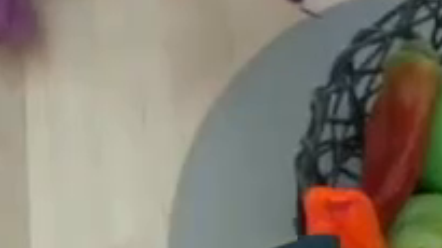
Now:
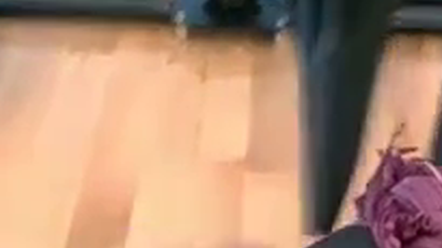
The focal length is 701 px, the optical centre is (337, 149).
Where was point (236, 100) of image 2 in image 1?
out of view
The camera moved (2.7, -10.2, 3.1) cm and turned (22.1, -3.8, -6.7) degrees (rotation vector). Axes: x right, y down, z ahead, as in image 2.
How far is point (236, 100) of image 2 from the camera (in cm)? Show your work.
In image 1: out of view, so can't triangulate
Estimated depth ≈ 69.7 cm
